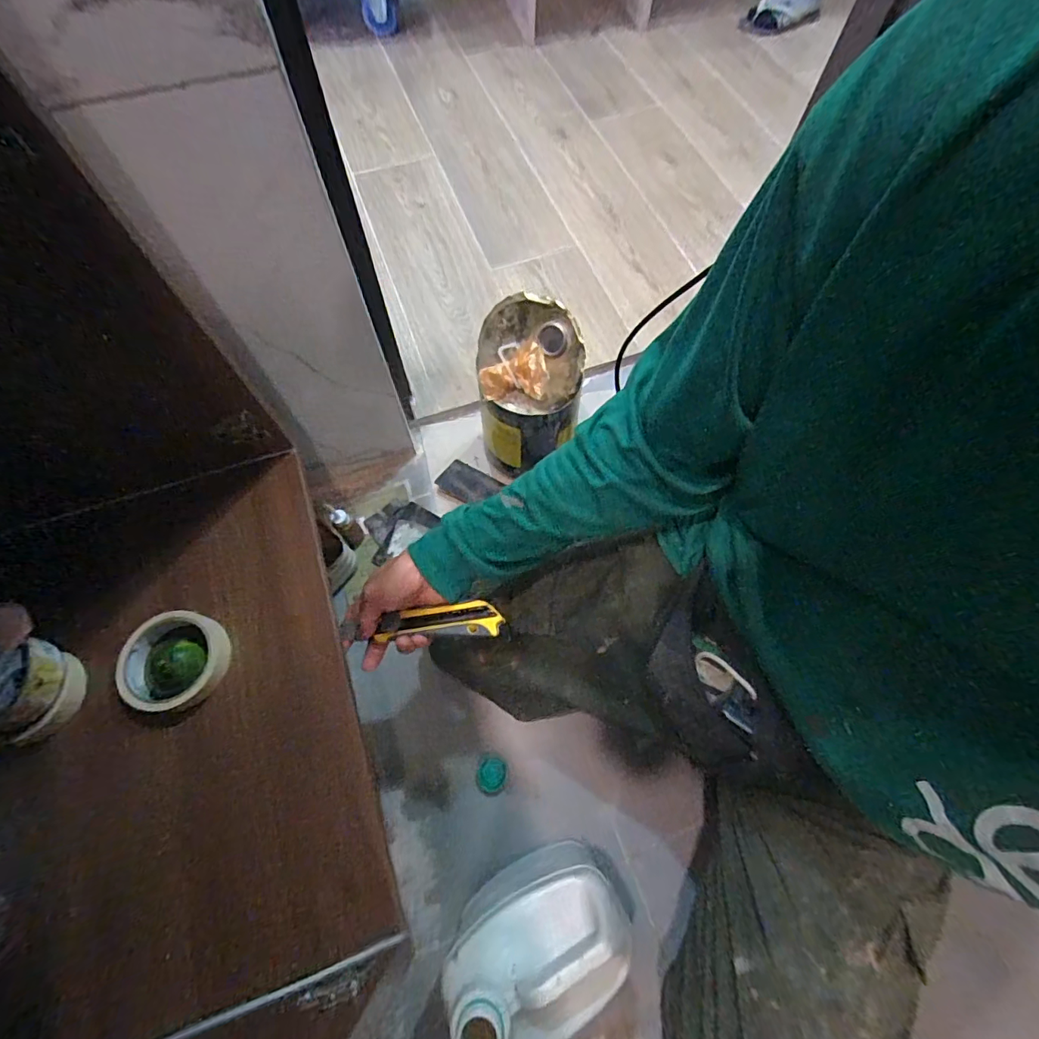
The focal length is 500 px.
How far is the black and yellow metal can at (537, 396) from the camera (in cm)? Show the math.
Edges: (516, 293), (516, 477)
Real span ≈ 28.1 cm
Span in the image = 477 − 293 = 184 px
Depth = focal length × real span / span in the image = 500 × 28.1 / 184 = 76.4 cm
